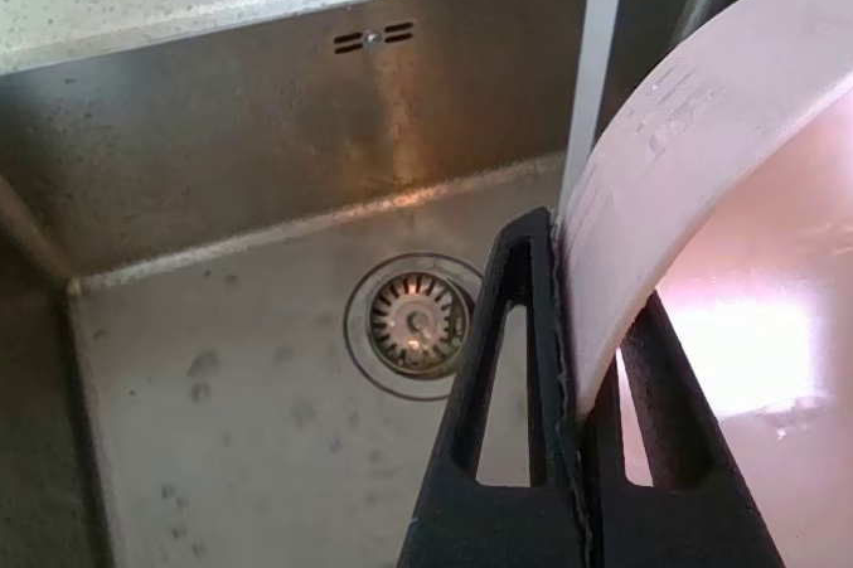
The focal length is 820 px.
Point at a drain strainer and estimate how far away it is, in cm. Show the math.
Pixel: (408, 307)
Opposite edges: (391, 392), (421, 253)
Span in pixels = √((421 - 391)² + (392 - 253)²) = 142 px
Actual span ≈ 10.3 cm
Depth = focal length · actual span / span in pixels = 820 · 10.3 / 142 = 59.5 cm
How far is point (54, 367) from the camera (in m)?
0.50
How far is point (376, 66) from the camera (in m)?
0.49
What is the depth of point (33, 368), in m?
0.47
